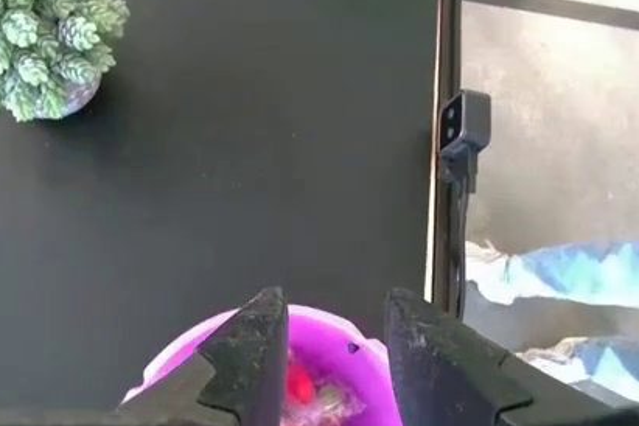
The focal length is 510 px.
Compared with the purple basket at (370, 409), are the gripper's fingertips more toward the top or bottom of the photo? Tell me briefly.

The gripper's fingertips are closer to the top edge than the purple basket at (370, 409).

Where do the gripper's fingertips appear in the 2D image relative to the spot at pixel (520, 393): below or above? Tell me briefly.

The gripper's fingertips appear above the spot at pixel (520, 393) in the 2D image.

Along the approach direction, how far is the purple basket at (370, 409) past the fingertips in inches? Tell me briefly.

About 7.4 inches along the axis.

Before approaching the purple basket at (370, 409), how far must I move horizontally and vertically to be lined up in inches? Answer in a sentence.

The offset is 1.6 inches to the right and 7.3 inches down.

